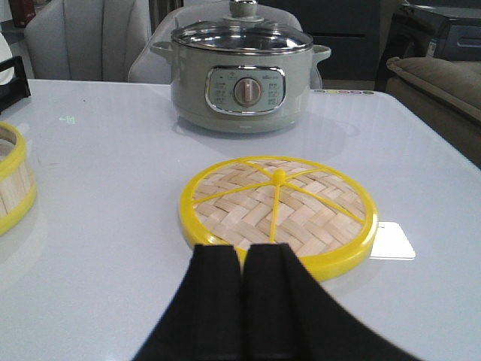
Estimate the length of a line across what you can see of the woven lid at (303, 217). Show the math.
True size ~ 21.2 cm
Endpoints: (186, 187), (374, 236)
Apparent size = sqrt((374 - 186)**2 + (236 - 187)**2) = 194 px
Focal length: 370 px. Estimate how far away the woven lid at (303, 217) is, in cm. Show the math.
Depth = focal length * true size / apparent size = 370 * 21.2 / 194 = 40.4 cm
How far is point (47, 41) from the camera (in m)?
1.412
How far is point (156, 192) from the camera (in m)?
0.461
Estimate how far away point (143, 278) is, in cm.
33.7
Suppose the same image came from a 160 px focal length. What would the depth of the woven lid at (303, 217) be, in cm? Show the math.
Depth = focal length * true size / apparent size = 160 * 21.2 / 194 = 17.5 cm
